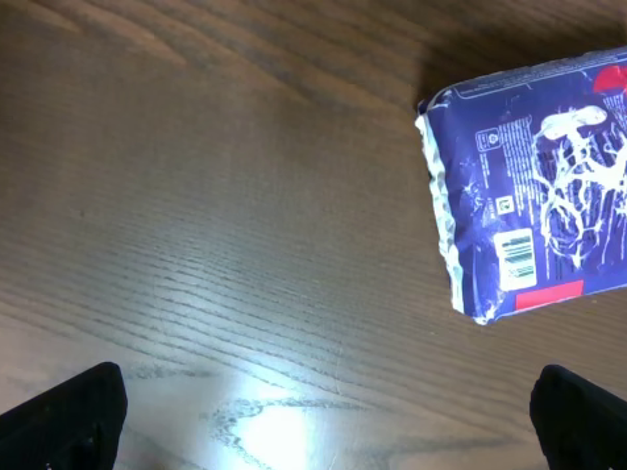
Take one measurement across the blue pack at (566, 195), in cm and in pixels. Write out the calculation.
Actual span ≈ 12.0 cm
Opposite edges: (539, 66), (588, 293)
Span in the image = √((588 - 539)² + (293 - 66)²) = 232 px
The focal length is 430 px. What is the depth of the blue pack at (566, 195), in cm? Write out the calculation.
Distance from the camera = focal length · actual span / span in the image = 430 · 12.0 / 232 = 22.2 cm
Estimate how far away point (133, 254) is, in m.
0.26
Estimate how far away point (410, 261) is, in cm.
27.7
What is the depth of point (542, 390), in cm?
9.2
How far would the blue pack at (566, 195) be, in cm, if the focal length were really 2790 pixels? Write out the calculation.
Distance from the camera = focal length · actual span / span in the image = 2790 · 12.0 / 232 = 144.3 cm
